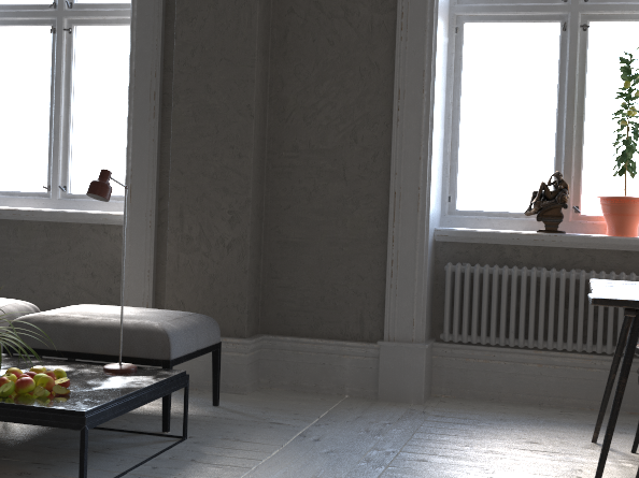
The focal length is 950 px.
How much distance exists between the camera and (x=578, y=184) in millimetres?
5086

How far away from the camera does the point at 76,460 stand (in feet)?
12.2

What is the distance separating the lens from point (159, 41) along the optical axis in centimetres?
527

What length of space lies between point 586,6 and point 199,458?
121 inches

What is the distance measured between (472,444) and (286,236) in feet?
5.21

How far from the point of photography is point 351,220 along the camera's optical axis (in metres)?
5.04

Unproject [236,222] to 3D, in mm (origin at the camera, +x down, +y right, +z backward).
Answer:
(-85, -436, -5003)

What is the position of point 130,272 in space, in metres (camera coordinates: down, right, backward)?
(0.19, -1.06, -5.37)

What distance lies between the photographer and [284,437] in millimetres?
4147

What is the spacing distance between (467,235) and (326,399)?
1.13 meters

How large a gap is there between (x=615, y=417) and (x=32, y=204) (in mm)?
3905

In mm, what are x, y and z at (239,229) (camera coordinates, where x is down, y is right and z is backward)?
(-51, -419, -5002)

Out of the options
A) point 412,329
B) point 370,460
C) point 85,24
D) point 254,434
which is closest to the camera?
point 370,460

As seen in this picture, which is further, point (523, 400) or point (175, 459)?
point (523, 400)

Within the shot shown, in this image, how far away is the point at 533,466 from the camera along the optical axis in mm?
3816

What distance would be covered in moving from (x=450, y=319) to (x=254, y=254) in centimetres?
110

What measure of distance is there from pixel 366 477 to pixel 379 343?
4.62 ft

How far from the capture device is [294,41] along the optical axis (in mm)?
5092

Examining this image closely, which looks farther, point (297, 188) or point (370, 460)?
point (297, 188)

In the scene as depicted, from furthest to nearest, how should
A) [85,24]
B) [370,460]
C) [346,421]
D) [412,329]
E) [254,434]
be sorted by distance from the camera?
[85,24] > [412,329] > [346,421] > [254,434] > [370,460]

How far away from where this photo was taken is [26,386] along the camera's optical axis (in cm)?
346

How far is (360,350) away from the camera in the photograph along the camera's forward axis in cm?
500

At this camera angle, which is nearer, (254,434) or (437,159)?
(254,434)
